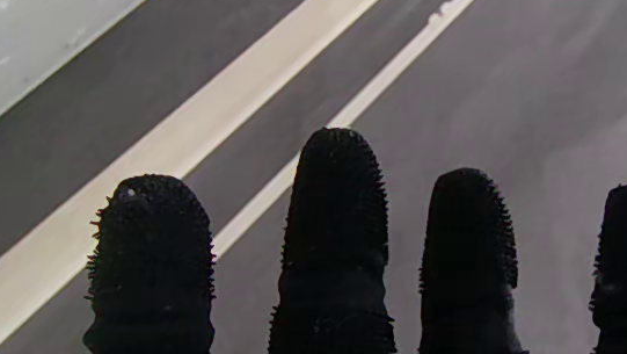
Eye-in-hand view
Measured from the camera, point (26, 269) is 46.6 centimetres away.
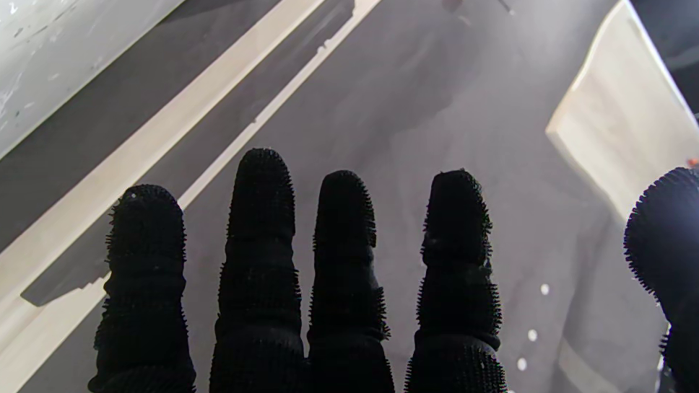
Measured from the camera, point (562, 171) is 83.3 centimetres away.
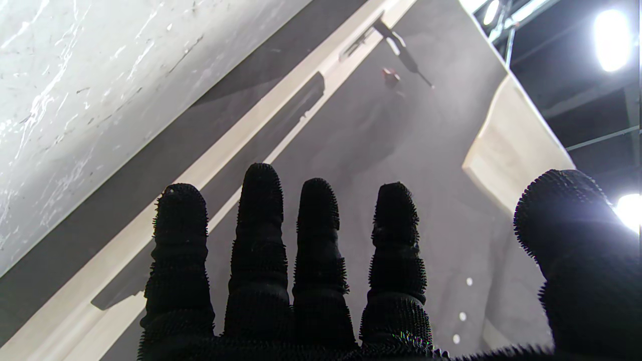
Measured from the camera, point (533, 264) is 85.9 centimetres away.
